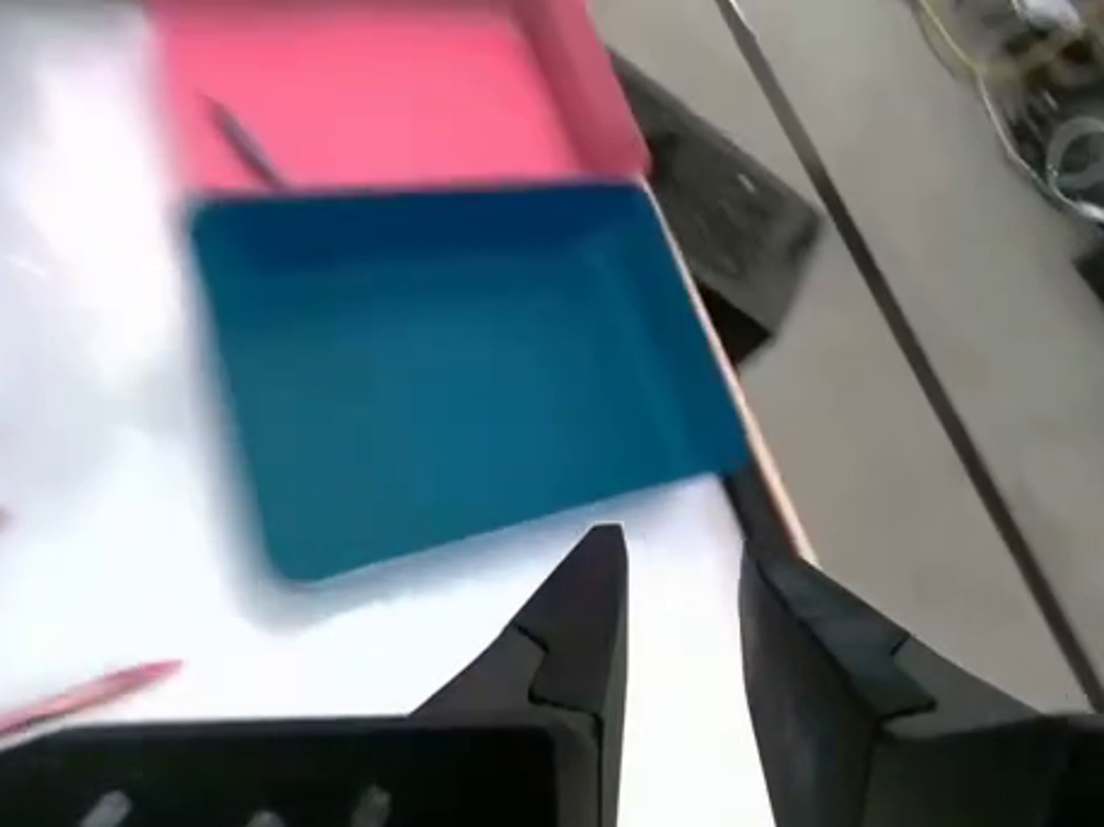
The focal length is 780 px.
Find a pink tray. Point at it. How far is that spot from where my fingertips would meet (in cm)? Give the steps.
Where the fingertips would meet: at (689, 571), depth ≈ 10.9 cm
Pink tray: at (382, 92), depth ≈ 52.3 cm
Ahead = object depth - fingertip depth = 52.3 - 10.9 = 41.4 cm
Right of the fingertips ≈ -16.7 cm
Down from the fingertips ≈ -25.1 cm
Total distance = sqrt(ahead^2 + right^2 + down^2) = sqrt(41.4^2 + (-16.7)^2 + (-25.1)^2) = 51.2 cm
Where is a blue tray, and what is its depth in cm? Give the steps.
Position in the image: (473, 377)
Edges: (229, 401), (681, 279)
Size in pixels = sqrt((681 - 229)^2 + (401 - 279)^2) = 468 px
Actual size ≈ 25.8 cm
Distance from the camera = focal length * actual size / size in pixels = 780 * 25.8 / 468 = 43.0 cm
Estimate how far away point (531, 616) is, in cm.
7.8
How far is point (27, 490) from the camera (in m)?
0.348
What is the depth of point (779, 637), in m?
0.087
